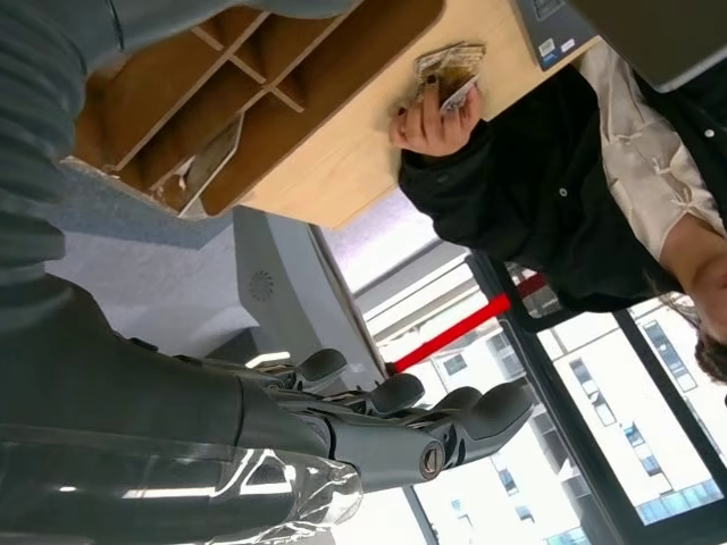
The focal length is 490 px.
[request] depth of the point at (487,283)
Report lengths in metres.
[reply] The point at (487,283) sits about 3.70 metres away.
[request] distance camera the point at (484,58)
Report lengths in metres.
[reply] Roughly 0.53 metres.
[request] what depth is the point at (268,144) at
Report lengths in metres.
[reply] It's roughly 0.30 metres from the lens.
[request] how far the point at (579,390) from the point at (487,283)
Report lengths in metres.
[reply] Around 1.01 metres, point to point.
